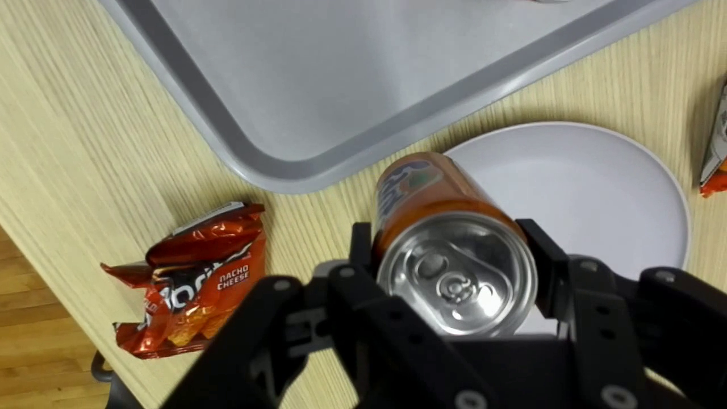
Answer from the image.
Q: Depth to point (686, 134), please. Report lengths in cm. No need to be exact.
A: 30 centimetres
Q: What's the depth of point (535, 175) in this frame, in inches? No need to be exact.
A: 12 inches
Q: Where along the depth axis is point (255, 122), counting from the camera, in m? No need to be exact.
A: 0.29 metres
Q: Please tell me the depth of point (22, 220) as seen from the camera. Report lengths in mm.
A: 326 millimetres
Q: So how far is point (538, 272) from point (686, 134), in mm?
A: 249 millimetres
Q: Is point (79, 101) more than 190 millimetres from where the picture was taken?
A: yes
